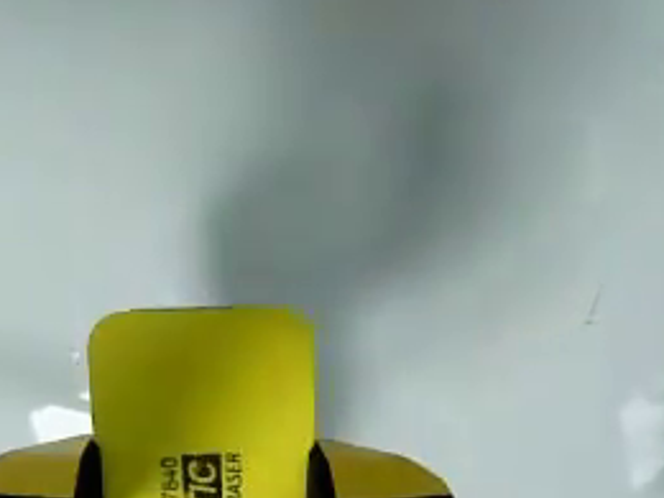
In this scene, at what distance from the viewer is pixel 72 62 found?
18.5cm

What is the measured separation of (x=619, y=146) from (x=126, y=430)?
0.232 metres

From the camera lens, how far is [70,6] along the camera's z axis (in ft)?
0.604

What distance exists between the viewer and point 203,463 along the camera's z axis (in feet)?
0.333

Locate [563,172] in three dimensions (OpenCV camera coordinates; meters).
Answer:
(0.103, -0.031, 0.219)

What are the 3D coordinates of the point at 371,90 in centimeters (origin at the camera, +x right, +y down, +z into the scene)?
(1.7, -6.1, 20.5)

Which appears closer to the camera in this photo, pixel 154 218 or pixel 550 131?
pixel 154 218

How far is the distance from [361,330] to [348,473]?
11.6 cm

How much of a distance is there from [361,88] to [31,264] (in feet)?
0.480

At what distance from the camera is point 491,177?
0.214 m

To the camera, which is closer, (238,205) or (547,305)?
(238,205)

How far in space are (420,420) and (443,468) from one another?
0.027 m

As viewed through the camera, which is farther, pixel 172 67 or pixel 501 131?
pixel 501 131

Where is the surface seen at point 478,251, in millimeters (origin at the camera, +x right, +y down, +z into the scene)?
(60, 2, 213)

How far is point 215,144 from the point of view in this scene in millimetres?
195

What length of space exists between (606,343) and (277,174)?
0.169m

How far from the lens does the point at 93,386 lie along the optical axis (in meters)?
0.098

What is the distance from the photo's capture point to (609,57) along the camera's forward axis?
224 mm

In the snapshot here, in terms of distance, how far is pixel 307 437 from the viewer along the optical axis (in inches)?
4.21

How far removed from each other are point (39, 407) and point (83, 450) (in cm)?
12.2

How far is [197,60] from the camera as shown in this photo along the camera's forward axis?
194 millimetres
